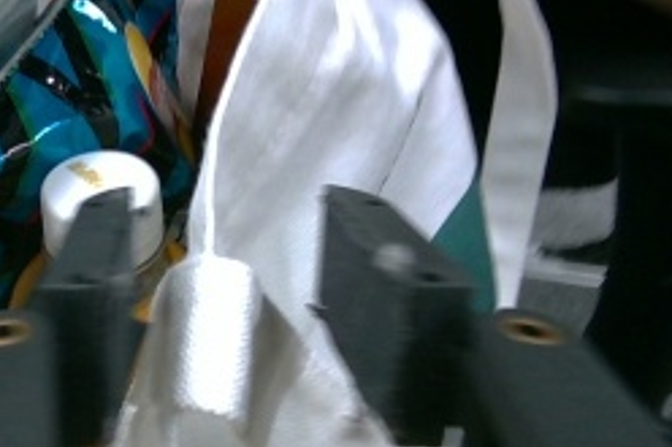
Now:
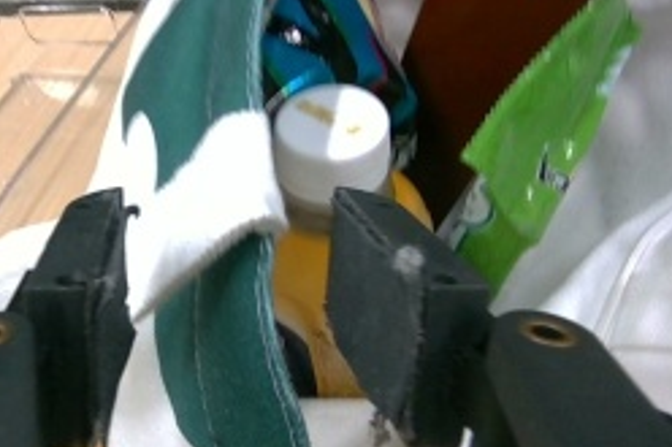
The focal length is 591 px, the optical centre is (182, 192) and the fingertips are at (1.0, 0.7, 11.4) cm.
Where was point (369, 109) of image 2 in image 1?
[135, 173]
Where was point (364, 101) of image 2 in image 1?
[131, 165]
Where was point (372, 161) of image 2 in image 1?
[141, 228]
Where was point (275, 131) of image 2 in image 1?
[41, 187]
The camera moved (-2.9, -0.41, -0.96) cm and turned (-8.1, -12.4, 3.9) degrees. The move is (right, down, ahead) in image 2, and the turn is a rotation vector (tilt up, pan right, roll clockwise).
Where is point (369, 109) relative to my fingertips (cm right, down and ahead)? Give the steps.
Match in image 1: (135, 173)
Lens distortion: small
Corrected for the turn = (135, 173) rotated by (8.1, 12.4, -3.9) degrees = (260, 87)
Parallax in x = 260 - 369 = -109 px
Pixels from centre = 260 - 182 = 78 px
Depth = (focal length * move right - pixels from centre * move ahead) / parallax = (591 * (-2.9) - 78 * (-0.96)) / (-109) = (-1713.9 - (-74.88)) / (-109) = -1639.02 / (-109) = 15.0 cm
Right of the camera = (x - centre x) * depth / focal length = (369 - 182) * 15.0 / 591 = 4.7 cm
Down from the camera = (y - centre y) * depth / focal length = (109 - 192) * 15.0 / 591 = -2.1 cm
Offset = (right, down, depth) - fingertips = (4.7, -2.1, 15.0) - (1.0, 0.7, 11.4) = (3.7, -2.8, 3.6) cm
Between the fingers? no
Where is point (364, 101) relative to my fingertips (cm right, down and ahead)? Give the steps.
Match in image 1: (131, 165)
Lens distortion: small
Corrected for the turn = (131, 165) rotated by (8.1, 12.4, -3.9) degrees = (255, 79)
Parallax in x = 255 - 364 = -109 px
Pixels from centre = 255 - 182 = 73 px
Depth = (focal length * move right - pixels from centre * move ahead) / parallax = (591 * (-2.9) - 73 * (-0.96)) / (-109) = (-1713.9 - (-70.08)) / (-109) = -1643.82 / (-109) = 15.1 cm
Right of the camera = (x - centre x) * depth / focal length = (364 - 182) * 15.1 / 591 = 4.7 cm
Down from the camera = (y - centre y) * depth / focal length = (101 - 192) * 15.1 / 591 = -2.3 cm
Offset = (right, down, depth) - fingertips = (4.7, -2.3, 15.1) - (1.0, 0.7, 11.4) = (3.7, -3.0, 3.7) cm
Between the fingers? no
